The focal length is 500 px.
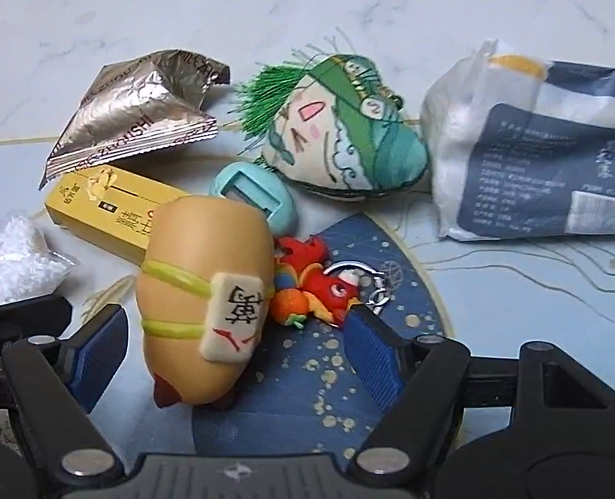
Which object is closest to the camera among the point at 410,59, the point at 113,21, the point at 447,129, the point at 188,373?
the point at 188,373

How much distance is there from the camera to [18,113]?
0.958ft

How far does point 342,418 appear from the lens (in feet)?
0.605

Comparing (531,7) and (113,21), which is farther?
(113,21)

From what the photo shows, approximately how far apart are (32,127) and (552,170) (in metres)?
0.297

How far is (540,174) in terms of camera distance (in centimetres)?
19.2

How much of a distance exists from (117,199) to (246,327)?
0.286ft

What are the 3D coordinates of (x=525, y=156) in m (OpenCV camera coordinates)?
(0.091, -0.035, 0.191)

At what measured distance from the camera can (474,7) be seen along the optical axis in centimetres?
29.4

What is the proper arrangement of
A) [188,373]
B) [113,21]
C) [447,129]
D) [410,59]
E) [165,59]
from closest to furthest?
1. [188,373]
2. [447,129]
3. [165,59]
4. [410,59]
5. [113,21]

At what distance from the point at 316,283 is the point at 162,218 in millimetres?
65

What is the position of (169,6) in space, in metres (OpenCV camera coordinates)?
(-0.098, -0.178, 0.329)

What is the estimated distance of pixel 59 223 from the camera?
22.3 cm

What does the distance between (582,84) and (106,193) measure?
0.208 metres

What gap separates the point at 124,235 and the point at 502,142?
0.515 ft

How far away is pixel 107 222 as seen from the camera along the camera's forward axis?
0.201 metres

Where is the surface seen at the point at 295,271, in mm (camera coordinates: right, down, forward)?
(-5, 9, 201)

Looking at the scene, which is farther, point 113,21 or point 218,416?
point 113,21

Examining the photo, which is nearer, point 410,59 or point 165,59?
point 165,59

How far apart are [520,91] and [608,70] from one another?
0.049m

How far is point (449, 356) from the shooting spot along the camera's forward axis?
0.093m

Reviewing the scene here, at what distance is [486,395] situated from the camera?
0.092 meters

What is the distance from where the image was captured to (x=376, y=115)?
0.202 metres
